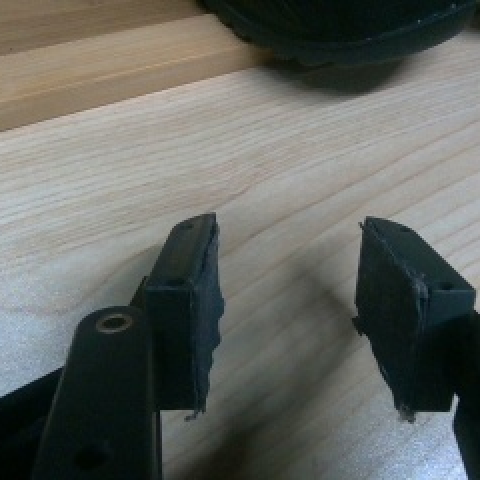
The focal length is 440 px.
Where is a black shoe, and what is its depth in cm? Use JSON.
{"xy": [343, 33], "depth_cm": 12.5}
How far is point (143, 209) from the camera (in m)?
0.121
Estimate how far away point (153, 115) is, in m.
0.139
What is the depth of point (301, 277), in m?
0.116
